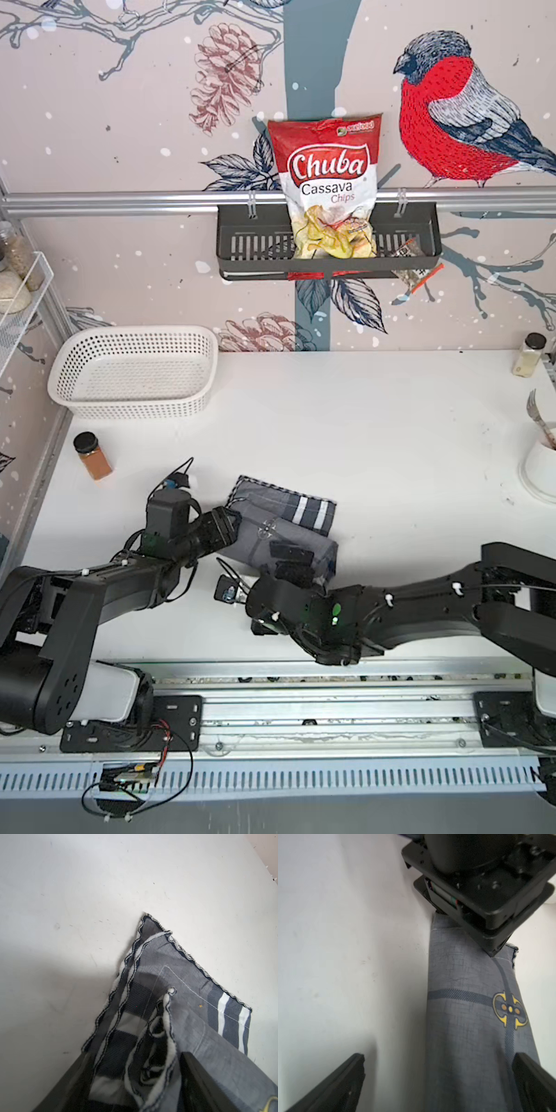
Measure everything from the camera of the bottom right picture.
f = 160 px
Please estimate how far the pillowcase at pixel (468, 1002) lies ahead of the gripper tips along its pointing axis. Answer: 1.6 inches
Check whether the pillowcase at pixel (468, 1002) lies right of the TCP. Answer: yes
